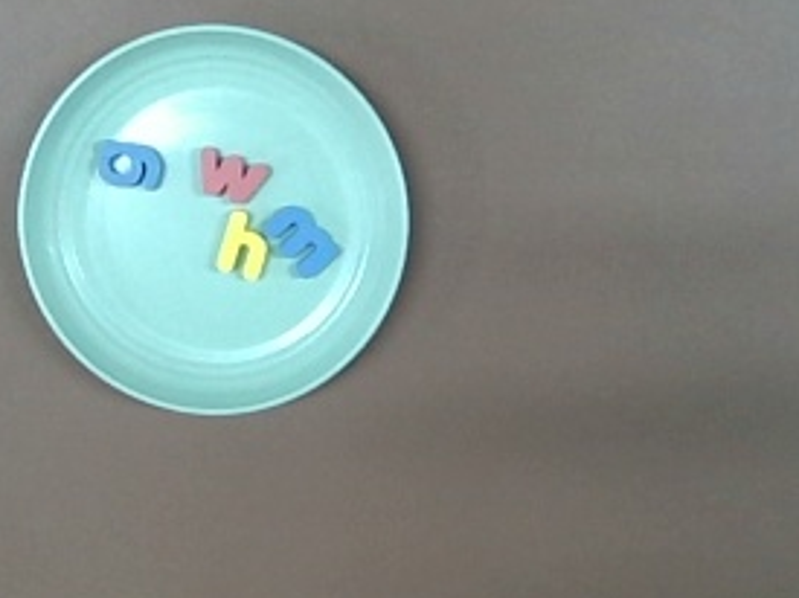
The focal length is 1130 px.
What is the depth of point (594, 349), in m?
0.62
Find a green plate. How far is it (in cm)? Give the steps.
Location: (143, 195)
Edges: (18, 220), (408, 220)
Size in the image = 408 − 18 = 390 px
True size ≈ 19.9 cm
Depth = focal length × true size ÷ size in the image = 1130 × 19.9 ÷ 390 = 57.7 cm
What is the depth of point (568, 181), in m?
0.60
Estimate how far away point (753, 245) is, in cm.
60.9
